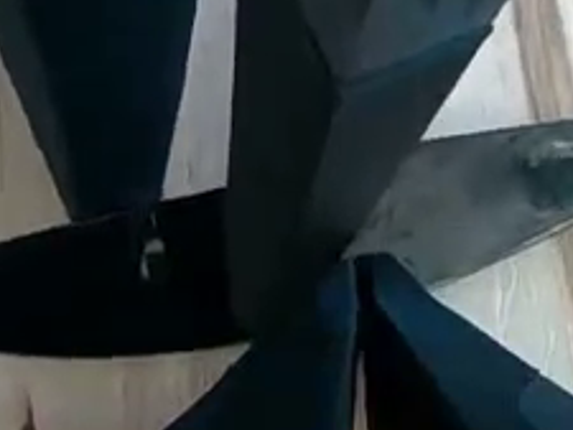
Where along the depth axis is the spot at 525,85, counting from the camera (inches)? 5.1 in.
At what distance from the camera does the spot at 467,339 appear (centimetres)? 8.1 cm.
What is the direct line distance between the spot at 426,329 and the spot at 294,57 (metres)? 0.030 m.
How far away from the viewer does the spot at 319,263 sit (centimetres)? 10.0 cm.
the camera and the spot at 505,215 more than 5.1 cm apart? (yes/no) Yes.
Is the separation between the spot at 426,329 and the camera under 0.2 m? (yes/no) Yes.
